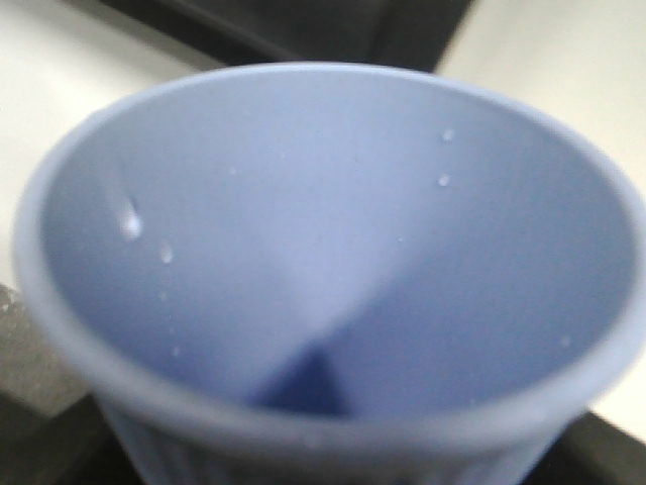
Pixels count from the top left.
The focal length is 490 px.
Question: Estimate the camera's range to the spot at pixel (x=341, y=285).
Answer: Somewhere near 0.135 m.

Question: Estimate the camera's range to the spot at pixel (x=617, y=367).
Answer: Somewhere near 0.059 m.

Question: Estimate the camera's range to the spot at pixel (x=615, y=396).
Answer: Somewhere near 0.412 m.

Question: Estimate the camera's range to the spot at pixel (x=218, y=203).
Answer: Somewhere near 0.114 m.

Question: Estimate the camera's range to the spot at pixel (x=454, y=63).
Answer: Somewhere near 0.348 m.

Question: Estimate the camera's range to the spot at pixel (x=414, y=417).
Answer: Somewhere near 0.131 m.

